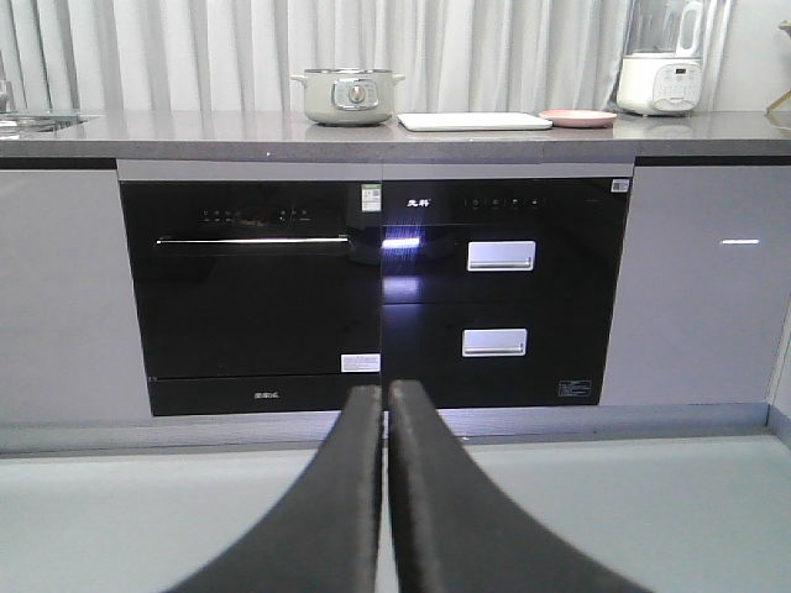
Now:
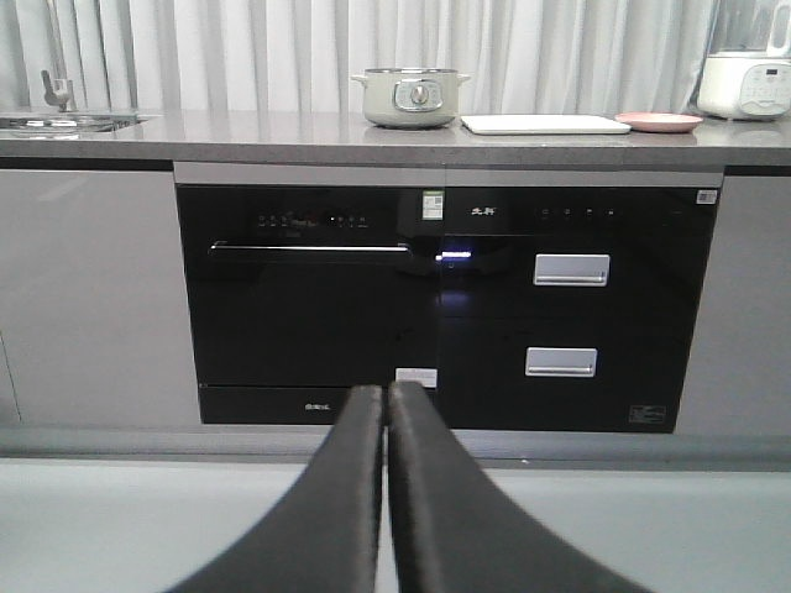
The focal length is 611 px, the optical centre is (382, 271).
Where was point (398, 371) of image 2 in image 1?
[343, 357]
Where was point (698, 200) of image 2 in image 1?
[613, 189]
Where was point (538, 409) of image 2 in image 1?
[476, 388]
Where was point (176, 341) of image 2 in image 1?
[124, 336]
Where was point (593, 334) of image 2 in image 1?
[523, 315]
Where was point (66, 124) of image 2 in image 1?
[6, 124]
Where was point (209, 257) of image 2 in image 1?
[155, 252]
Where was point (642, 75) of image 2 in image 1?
[565, 75]
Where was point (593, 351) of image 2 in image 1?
[524, 331]
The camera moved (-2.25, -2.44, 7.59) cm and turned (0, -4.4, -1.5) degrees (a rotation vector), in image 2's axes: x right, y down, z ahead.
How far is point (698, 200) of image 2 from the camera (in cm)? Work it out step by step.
In image 1: (613, 189)
Lens distortion: small
Corrected for the turn = (613, 189) rotated by (0, 4.4, 1.5) degrees = (671, 193)
Disparity in x = 671 − 698 = -27 px
Pixels from centre = 671 − 382 = 289 px
Depth = (focal length × move right − pixels from centre × move ahead) ÷ disparity = (611 × (-2.25) − 289 × 7.59) ÷ (-27) = (-1374.75 − 2193.51) ÷ (-27) = -3568.26 ÷ (-27) = 132.2 cm
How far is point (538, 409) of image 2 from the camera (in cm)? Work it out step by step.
In image 1: (476, 388)
Lens distortion: small
Corrected for the turn = (476, 388) rotated by (0, 4.4, 1.5) degrees = (522, 393)
Disparity in x = 522 − 538 = -16 px
Pixels from centre = 522 − 382 = 140 px
Depth = (focal length × move right − pixels from centre × move ahead) ÷ disparity = (611 × (-2.25) − 140 × 7.59) ÷ (-16) = (-1374.75 − 1062.6) ÷ (-16) = -2437.35 ÷ (-16) = 152.3 cm
